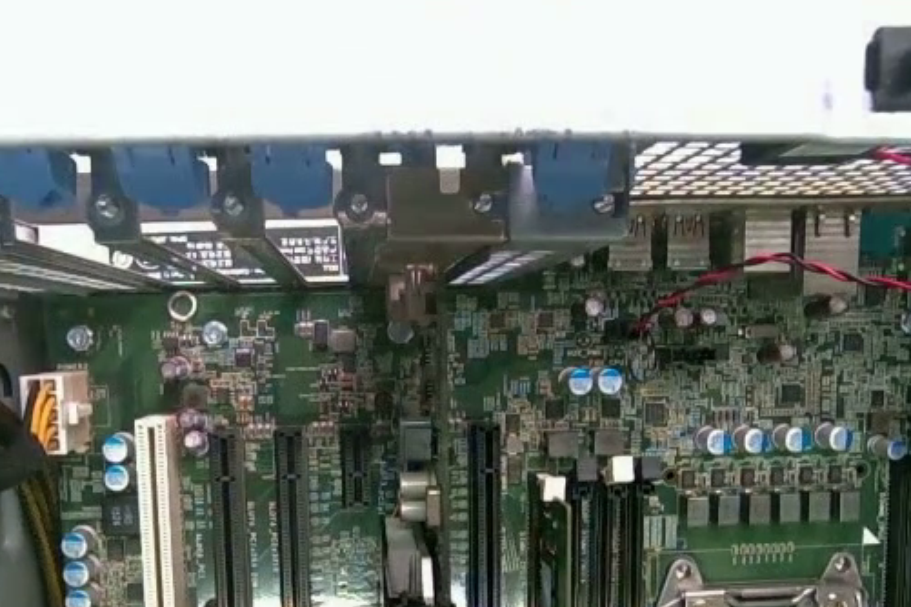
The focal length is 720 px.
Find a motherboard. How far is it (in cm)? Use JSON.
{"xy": [640, 487], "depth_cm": 22.3}
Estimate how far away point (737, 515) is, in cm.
23.2
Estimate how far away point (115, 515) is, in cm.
22.4
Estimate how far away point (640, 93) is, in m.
0.077
